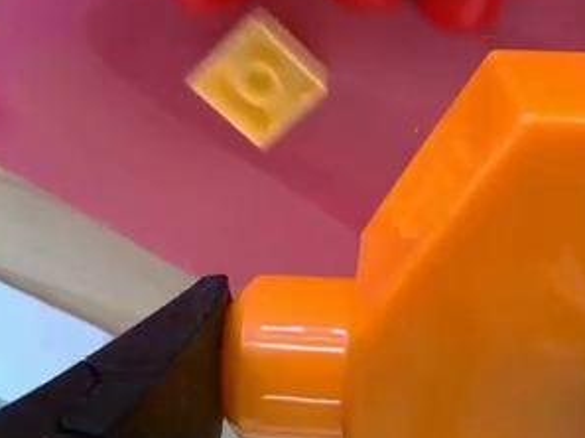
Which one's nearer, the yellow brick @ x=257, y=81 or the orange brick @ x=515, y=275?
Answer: orange brick
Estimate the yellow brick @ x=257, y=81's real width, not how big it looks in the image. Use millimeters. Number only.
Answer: 34
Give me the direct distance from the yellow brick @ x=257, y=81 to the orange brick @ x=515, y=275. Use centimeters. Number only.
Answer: 15.0
